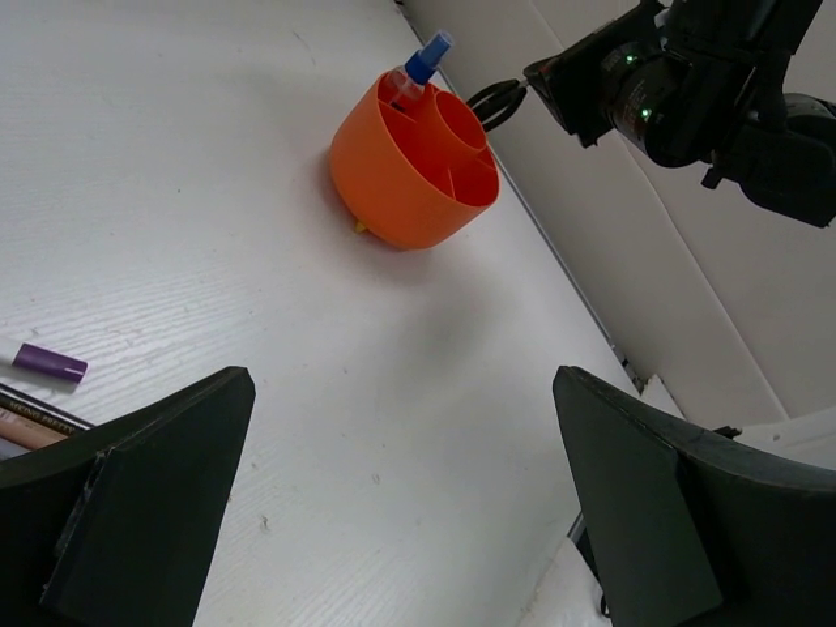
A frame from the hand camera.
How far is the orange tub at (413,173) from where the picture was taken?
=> 42.0 cm.
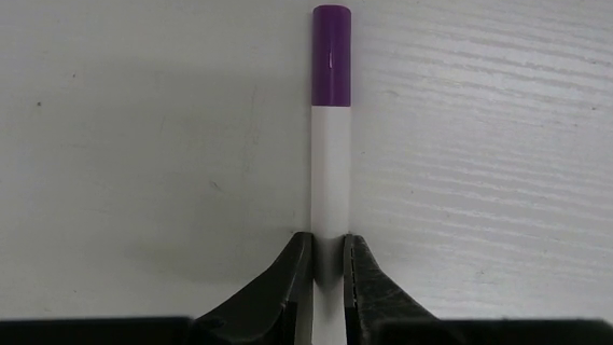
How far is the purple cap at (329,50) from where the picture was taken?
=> 12.6 cm.
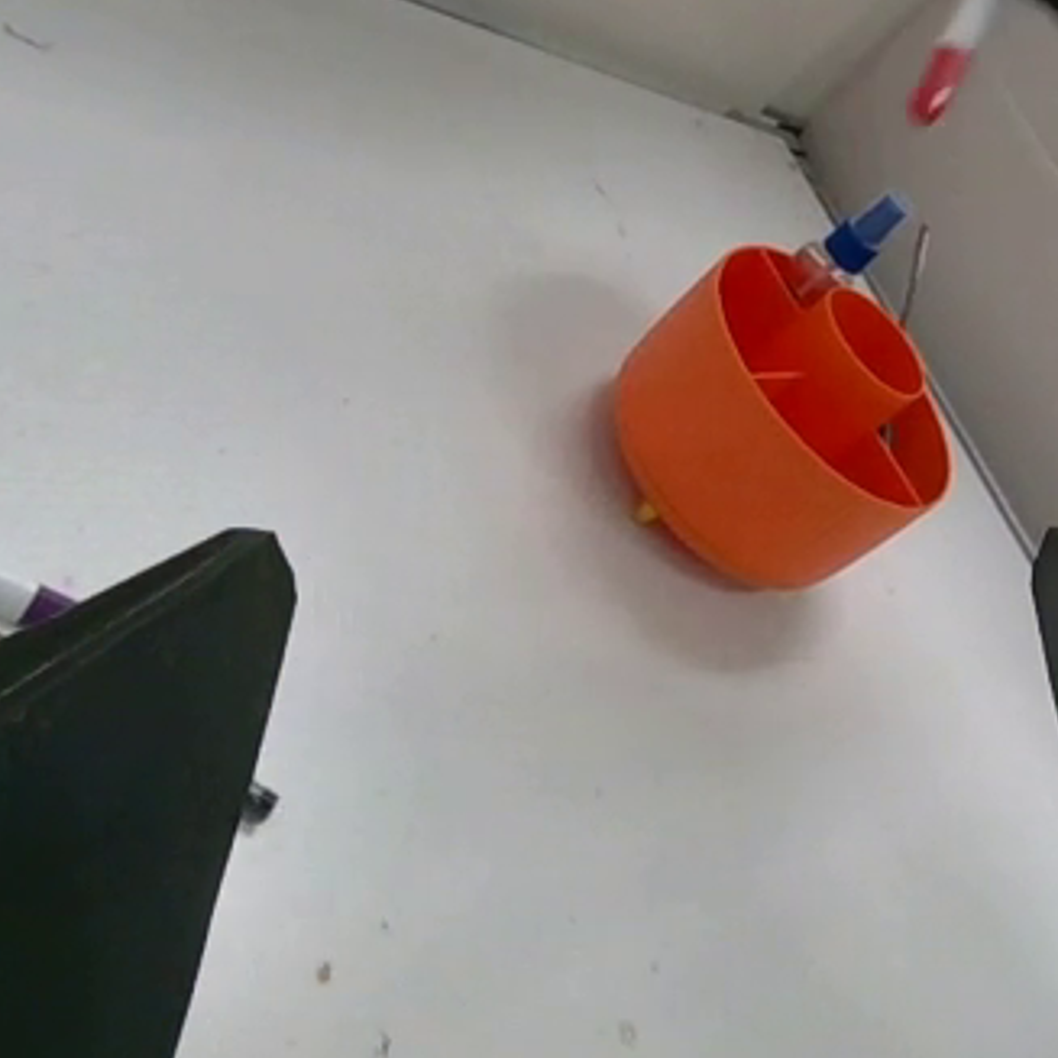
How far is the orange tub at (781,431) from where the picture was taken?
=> 53.8 cm.
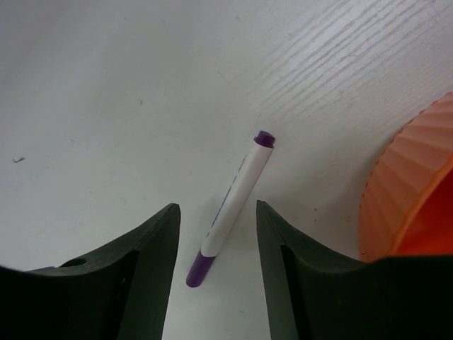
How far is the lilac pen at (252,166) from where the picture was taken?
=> 17.8 cm.
